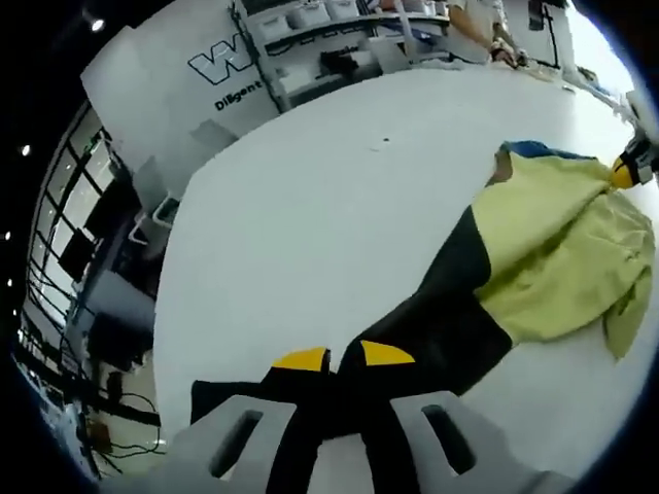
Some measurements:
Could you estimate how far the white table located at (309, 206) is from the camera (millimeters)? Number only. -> 275
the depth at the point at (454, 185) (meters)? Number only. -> 0.213
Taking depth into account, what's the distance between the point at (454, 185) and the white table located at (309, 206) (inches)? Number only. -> 7.0
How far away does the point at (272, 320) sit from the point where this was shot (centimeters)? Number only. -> 19.1
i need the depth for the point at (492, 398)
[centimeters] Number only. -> 8.9
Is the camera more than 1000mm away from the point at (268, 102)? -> Yes.
